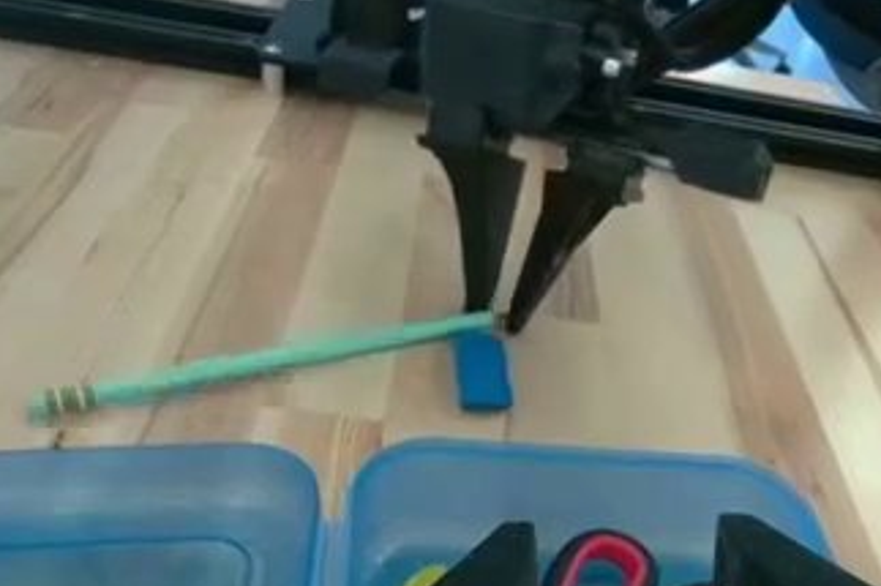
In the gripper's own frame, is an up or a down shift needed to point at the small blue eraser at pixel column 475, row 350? down
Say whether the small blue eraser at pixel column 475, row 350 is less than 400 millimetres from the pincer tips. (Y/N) Y
